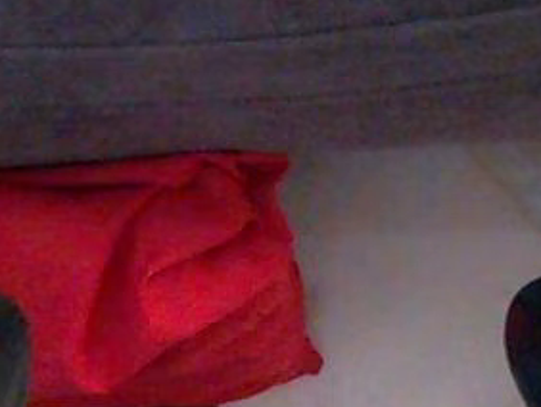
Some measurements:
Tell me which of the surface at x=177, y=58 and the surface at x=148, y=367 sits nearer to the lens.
surface at x=177, y=58
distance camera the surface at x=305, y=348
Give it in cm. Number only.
57.5
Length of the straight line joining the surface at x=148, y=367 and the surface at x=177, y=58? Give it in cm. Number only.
19.9
